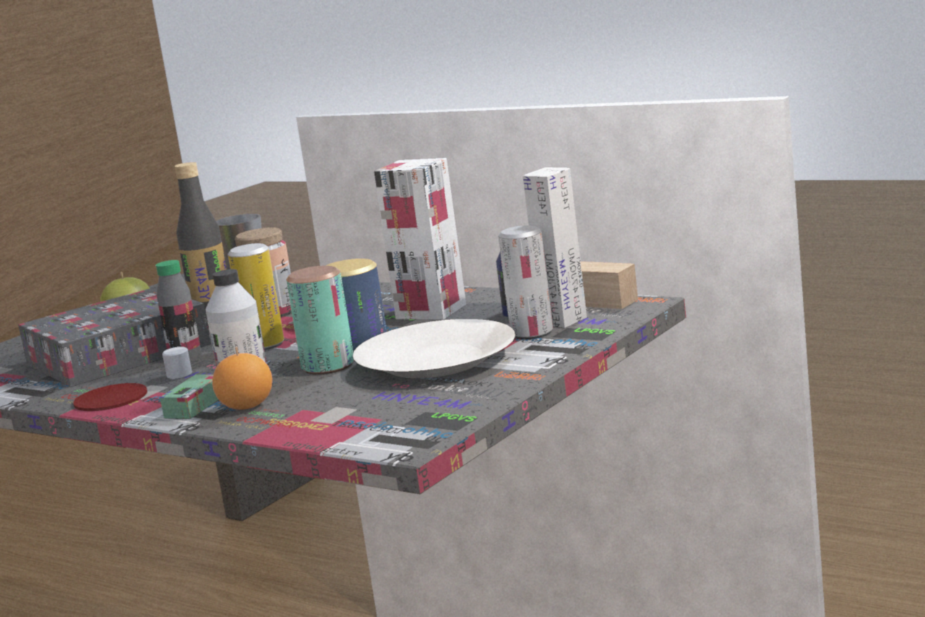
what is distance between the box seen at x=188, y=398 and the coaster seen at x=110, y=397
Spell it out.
Sixteen centimetres
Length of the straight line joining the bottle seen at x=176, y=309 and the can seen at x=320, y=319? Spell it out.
Twenty-four centimetres
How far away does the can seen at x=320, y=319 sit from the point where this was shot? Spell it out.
One hundred seventy-one centimetres
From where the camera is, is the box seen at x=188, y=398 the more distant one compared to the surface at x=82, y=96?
No
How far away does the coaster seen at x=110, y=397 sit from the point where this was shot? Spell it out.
One hundred seventy-five centimetres
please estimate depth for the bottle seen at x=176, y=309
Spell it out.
One hundred eighty-five centimetres
